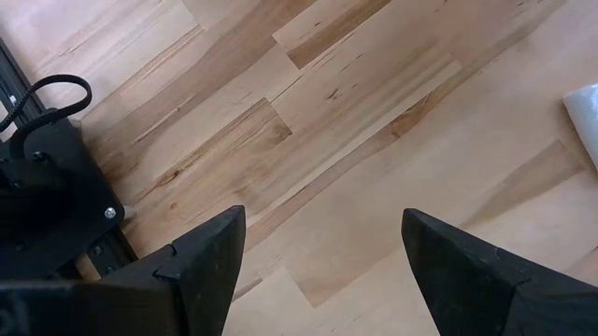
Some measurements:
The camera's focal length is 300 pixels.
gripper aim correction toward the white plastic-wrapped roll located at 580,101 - 21 cm to the right, 3 cm up.
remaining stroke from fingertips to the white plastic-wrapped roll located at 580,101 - 14 cm.
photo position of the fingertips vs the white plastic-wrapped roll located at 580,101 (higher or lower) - Lower.
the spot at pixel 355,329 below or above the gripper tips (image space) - Below.
